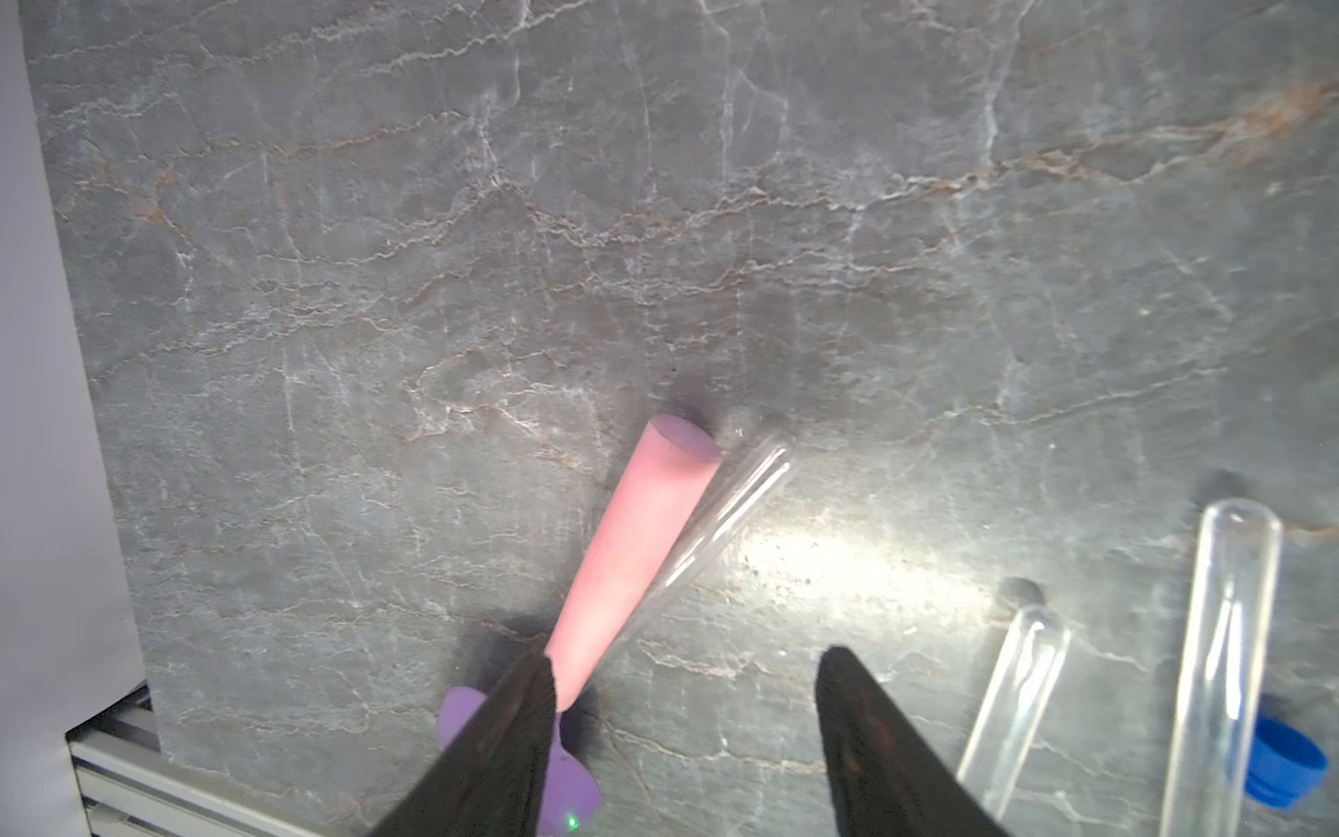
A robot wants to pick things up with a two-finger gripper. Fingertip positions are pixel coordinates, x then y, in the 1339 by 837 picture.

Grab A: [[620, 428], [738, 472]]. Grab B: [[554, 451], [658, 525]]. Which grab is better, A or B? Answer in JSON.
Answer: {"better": "A", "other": "finger_hits_object"}

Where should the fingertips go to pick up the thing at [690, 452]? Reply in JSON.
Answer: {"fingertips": [[569, 522], [681, 593]]}

